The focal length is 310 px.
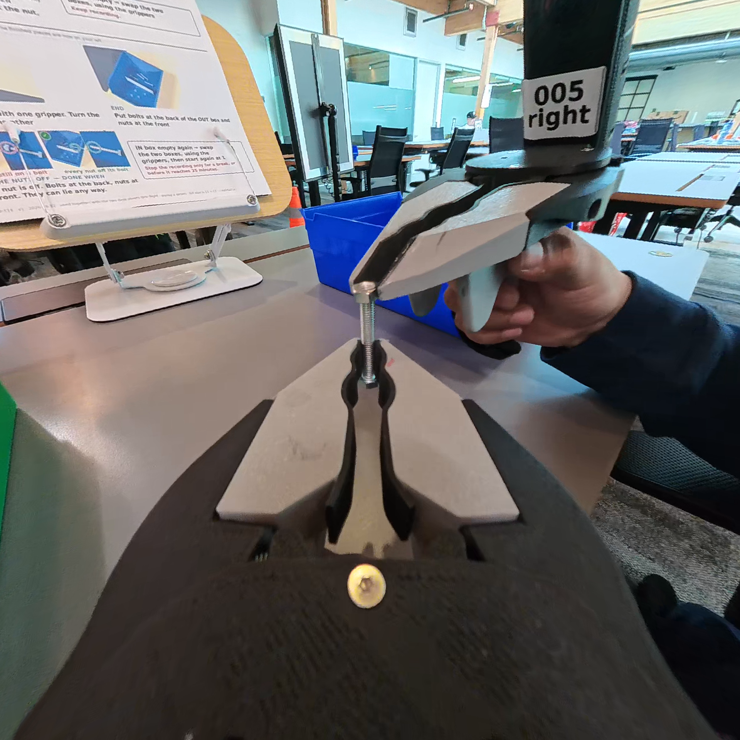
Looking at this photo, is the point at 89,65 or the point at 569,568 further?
the point at 89,65

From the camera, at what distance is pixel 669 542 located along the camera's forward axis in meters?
0.900

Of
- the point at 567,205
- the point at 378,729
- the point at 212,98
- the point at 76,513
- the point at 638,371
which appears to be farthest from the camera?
the point at 212,98

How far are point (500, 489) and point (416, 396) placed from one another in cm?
3.6

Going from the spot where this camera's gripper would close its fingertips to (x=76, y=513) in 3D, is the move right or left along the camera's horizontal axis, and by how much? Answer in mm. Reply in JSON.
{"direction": "left", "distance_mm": 178}

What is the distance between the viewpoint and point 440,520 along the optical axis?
65 mm

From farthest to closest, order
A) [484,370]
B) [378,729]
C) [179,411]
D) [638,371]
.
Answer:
[484,370], [179,411], [638,371], [378,729]

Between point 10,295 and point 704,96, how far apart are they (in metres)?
8.575

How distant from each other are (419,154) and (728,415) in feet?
13.439

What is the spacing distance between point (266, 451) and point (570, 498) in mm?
71

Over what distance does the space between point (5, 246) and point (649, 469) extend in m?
0.628

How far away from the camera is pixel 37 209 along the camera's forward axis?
0.290 m

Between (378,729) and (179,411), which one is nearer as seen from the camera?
(378,729)

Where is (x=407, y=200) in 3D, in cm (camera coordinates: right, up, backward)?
(1.9, 8.6, -15.8)

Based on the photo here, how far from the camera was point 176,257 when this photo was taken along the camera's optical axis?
1.959 feet

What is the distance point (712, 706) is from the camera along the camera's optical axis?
197mm

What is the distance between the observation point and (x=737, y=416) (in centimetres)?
21.0

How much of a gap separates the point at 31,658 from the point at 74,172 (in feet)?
1.286

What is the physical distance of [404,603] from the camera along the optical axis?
1.89 inches

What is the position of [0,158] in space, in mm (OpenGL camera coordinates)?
(-333, 190, -280)

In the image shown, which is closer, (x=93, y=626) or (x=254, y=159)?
(x=93, y=626)

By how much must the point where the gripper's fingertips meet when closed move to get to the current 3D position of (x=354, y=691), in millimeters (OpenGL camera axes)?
(-1, -56, 113)

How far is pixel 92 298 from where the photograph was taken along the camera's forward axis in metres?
0.436

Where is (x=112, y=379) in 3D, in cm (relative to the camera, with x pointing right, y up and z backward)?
(-24.3, -0.9, -29.3)

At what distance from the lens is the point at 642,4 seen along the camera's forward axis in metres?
4.651

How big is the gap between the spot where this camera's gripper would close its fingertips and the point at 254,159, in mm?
395

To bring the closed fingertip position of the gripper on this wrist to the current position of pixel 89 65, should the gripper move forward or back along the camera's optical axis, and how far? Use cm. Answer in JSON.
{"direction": "forward", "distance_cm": 16.4}
